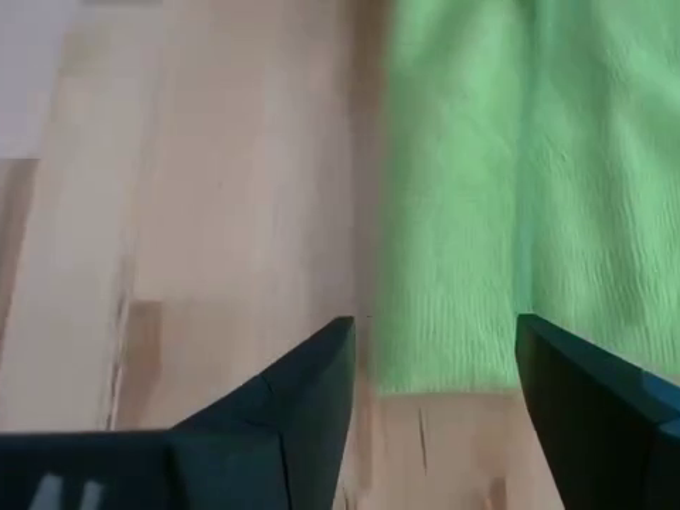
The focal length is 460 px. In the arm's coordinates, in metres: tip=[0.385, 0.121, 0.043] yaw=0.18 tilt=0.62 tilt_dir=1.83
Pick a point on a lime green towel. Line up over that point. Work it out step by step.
Lime green towel: pixel (614, 179)
Where the gripper would land: (435, 346)
Error right in the picture ~ 0.068 m
Error up in the picture ~ 0.061 m
Picture right, in the arm's axes = (cos(yaw), sin(yaw)) = (cos(0.18), sin(0.18)) = (0.984, 0.179)
Picture up, in the arm's axes = (-sin(yaw), cos(yaw)) = (-0.179, 0.984)
Move = error right * picture right + error up * picture up = 0.068 * (0.984, 0.179) + 0.061 * (-0.179, 0.984) = (0.056, 0.072) m
Goal = tip + move = (0.385, 0.121) + (0.056, 0.072) = (0.441, 0.193) m
Length of the move = sqrt(0.056**2 + 0.072**2) = 0.091 m
Lined up before moving (within 0.02 m)? 0.091 >= 0.02, so no
